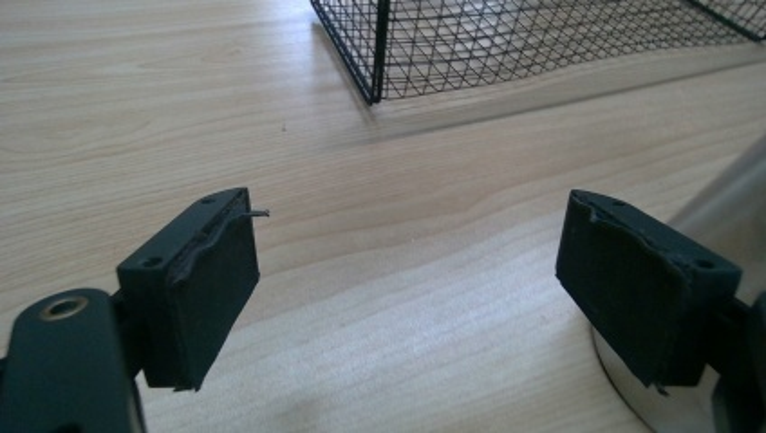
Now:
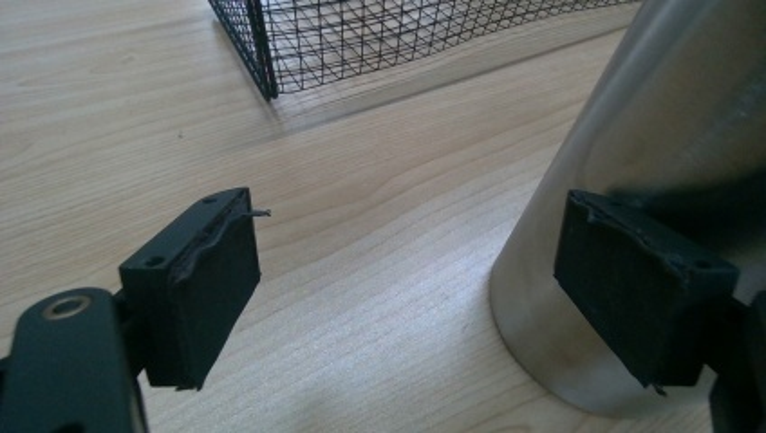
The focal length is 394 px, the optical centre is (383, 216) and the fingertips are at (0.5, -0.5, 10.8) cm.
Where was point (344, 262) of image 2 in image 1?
[443, 272]
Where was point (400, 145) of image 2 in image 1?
[496, 163]
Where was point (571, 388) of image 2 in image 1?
[671, 428]
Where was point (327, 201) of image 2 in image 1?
[426, 209]
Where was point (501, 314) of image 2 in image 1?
[600, 345]
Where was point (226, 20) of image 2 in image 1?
[329, 24]
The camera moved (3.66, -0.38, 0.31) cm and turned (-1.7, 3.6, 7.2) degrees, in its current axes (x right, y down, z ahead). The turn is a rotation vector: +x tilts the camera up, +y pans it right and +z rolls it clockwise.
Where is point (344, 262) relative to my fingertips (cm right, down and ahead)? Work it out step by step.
Match in image 1: (443, 272)
Lens distortion: small
Without the rotation = (443, 272) rotated by (1.7, -3.6, -7.2) degrees = (423, 253)
Shift in x = 423 − 344 = 79 px
Pixels from centre = 423 − 383 = 40 px
Depth = (focal length × move right − pixels from centre × move ahead) / shift = (394 × 3.66 − 40 × 0.31) / 79 = (1442.04 − 12.4) / 79 = 1429.64 / 79 = 18.1 cm
Right of the camera = (x − centre x) × depth / focal length = (344 − 383) × 18.1 / 394 = -1.8 cm
Down from the camera = (y − centre y) × depth / focal length = (262 − 216) × 18.1 / 394 = 2.1 cm
Offset = (right, down, depth) − fingertips = (-1.8, 2.1, 18.1) − (0.5, -0.5, 10.8) = (-2.3, 2.6, 7.3) cm
Is that point where the fingertips would close? no
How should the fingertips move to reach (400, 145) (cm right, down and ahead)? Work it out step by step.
Match in image 1: (496, 163)
Lens distortion: small
Without the rotation = (496, 163) rotated by (1.7, -3.6, -7.2) degrees = (462, 140)
Shift in x = 462 − 400 = 62 px
Pixels from centre = 462 − 383 = 79 px
Depth = (focal length × move right − pixels from centre × move ahead) / shift = (394 × 3.66 − 79 × 0.31) / 62 = (1442.04 − 24.49) / 62 = 1417.55 / 62 = 22.9 cm
Right of the camera = (x − centre x) × depth / focal length = (400 − 383) × 22.9 / 394 = 1.0 cm
Down from the camera = (y − centre y) × depth / focal length = (145 − 216) × 22.9 / 394 = -4.1 cm
Offset = (right, down, depth) − fingertips = (1.0, -4.1, 22.9) − (0.5, -0.5, 10.8) = (0.5, -3.6, 12.1) cm
Is that point where the fingertips would close? no
